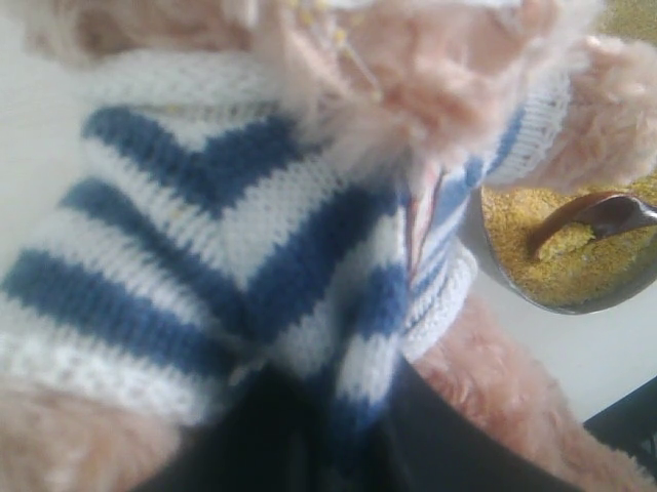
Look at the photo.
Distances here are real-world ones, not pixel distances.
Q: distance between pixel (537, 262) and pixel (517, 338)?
Best guess: 0.096 meters.
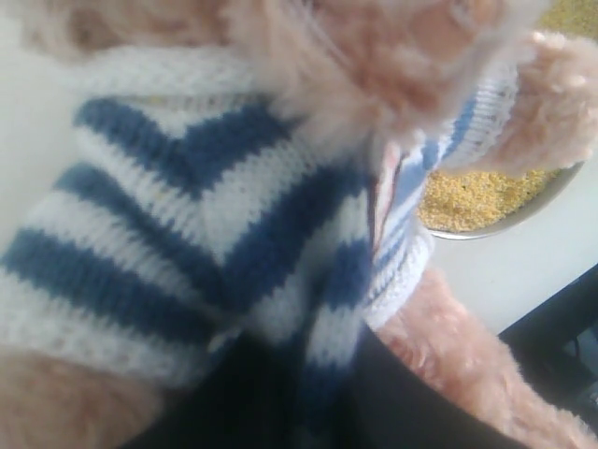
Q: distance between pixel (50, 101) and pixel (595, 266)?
Best guess: 0.388 meters.
